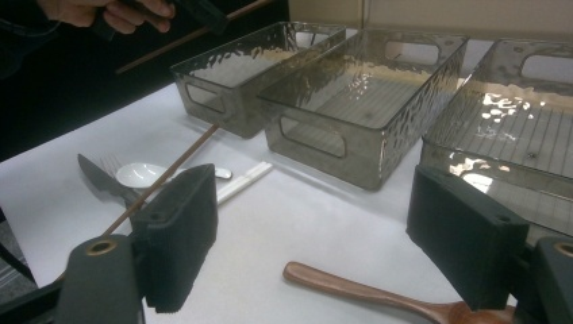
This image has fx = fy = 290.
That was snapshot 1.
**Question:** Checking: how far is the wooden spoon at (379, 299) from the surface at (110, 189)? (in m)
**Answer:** Approximately 0.312 meters.

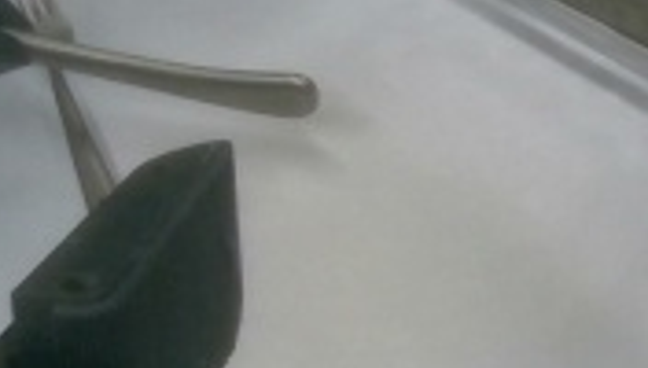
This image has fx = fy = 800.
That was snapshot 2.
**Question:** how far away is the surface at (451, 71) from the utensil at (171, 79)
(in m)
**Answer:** Approximately 0.100 meters.

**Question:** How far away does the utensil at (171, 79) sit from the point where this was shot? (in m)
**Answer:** Approximately 0.292 meters.

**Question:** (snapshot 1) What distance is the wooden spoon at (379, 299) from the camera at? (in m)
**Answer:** Approximately 0.205 meters.

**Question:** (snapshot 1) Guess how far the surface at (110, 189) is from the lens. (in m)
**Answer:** Approximately 0.343 meters.

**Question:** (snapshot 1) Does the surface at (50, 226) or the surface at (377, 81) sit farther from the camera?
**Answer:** The surface at (377, 81).

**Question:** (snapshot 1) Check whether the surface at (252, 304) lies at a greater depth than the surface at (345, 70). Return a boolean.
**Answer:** False

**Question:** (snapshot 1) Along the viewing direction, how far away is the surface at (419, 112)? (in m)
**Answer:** Approximately 0.314 meters.

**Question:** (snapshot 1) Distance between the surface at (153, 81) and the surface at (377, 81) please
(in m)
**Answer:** Approximately 0.457 meters.

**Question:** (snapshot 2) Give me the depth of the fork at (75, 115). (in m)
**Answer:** Approximately 0.323 meters.

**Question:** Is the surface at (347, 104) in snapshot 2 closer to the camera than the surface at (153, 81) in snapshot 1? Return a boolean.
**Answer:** True

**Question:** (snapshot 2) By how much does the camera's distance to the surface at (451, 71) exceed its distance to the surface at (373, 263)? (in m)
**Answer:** Approximately 0.040 meters.

